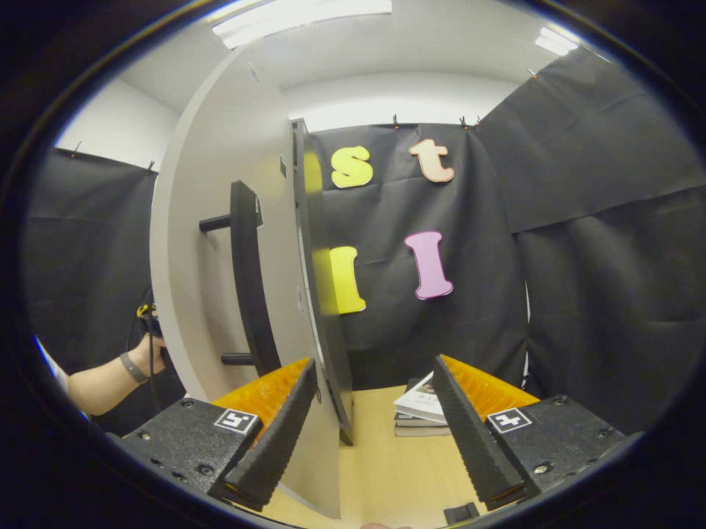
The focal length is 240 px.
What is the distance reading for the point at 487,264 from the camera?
2.399 ft

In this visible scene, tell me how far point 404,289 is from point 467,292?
221 mm

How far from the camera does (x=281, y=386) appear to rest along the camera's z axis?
4.13 inches

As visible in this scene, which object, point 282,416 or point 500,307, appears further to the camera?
point 500,307

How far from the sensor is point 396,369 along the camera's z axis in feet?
2.507

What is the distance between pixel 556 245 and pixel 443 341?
0.534m

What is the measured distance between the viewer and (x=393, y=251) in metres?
0.803

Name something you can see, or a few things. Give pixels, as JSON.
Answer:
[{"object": "forearm", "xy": [102, 378]}, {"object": "black bar handle", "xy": [245, 286]}, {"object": "wooden counter", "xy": [377, 469]}]

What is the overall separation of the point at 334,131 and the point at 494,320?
3.519 feet

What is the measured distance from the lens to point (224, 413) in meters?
0.065

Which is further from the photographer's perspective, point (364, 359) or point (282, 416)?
point (364, 359)

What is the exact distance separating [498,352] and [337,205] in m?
0.874

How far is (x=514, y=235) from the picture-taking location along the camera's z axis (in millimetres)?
706

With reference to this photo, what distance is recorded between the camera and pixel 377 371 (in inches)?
30.37

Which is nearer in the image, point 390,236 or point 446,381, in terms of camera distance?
point 446,381

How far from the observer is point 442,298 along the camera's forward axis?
2.486 ft

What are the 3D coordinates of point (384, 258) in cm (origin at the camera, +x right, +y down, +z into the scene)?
(10.9, -2.4, 80.6)

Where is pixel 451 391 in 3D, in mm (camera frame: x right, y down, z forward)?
(49, 74, 97)
